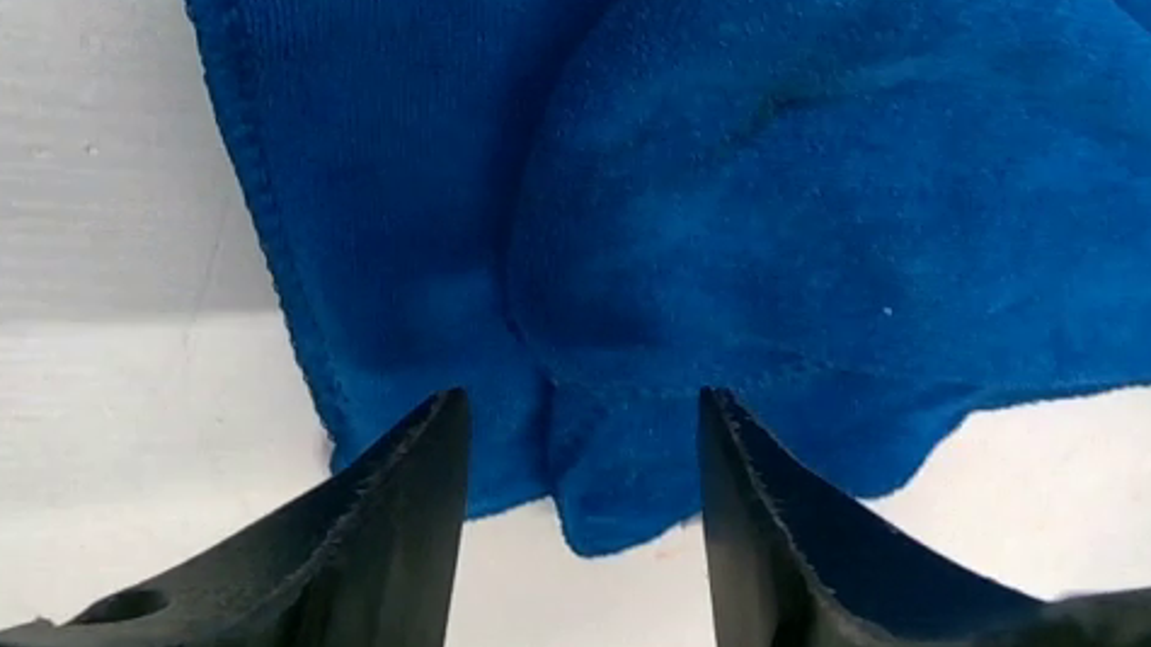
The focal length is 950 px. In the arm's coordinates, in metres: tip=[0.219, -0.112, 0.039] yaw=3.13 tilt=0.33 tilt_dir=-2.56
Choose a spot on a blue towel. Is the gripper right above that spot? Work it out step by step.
Blue towel: at (883, 107)
Spot straight below the gripper: (560, 322)
Offset right in the image ≈ 0.056 m
Offset up in the image ≈ 0.035 m
Image right, in the arm's axes = (cos(yaw), sin(yaw)) = (cos(3.13), sin(3.13)) = (-1.000, 0.012)
Image up, in the arm's axes = (-sin(yaw), cos(yaw)) = (-0.012, -1.000)
Move = offset right * image right + offset up * image up = 0.056 * (-1.000, 0.012) + 0.035 * (-0.012, -1.000) = (-0.056, -0.034) m
Target = tip + move = (0.219, -0.112) + (-0.056, -0.034) = (0.163, -0.146) m
Length of the move = sqrt((-0.056)^2 + (-0.034)^2) = 0.066 m
Lined up (within 0.02 m)? 0.066 >= 0.02, so no
